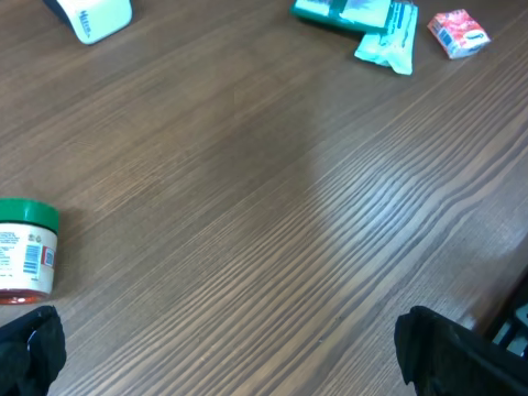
- the label near (12, 253) left or right of hand: Left
- the label near (12, 253) along-axis distance ahead of gripper: 6.9 inches
